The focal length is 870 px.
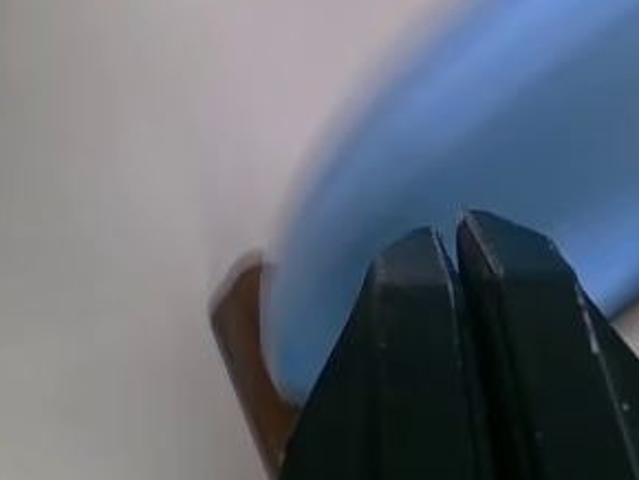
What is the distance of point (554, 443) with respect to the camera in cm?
6.1

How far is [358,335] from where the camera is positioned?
73 mm

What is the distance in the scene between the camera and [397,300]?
0.074 metres

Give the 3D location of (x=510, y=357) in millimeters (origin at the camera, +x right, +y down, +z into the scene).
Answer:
(15, 9, 68)

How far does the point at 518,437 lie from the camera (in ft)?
0.207

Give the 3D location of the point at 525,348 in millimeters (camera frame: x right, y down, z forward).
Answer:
(16, 9, 68)

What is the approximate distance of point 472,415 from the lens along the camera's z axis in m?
0.067

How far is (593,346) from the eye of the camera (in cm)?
6.9

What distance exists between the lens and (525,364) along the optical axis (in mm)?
66

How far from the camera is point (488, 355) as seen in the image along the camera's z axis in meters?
0.072

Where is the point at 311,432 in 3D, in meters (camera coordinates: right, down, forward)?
(-0.001, 0.014, 0.066)

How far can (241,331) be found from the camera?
0.746 ft
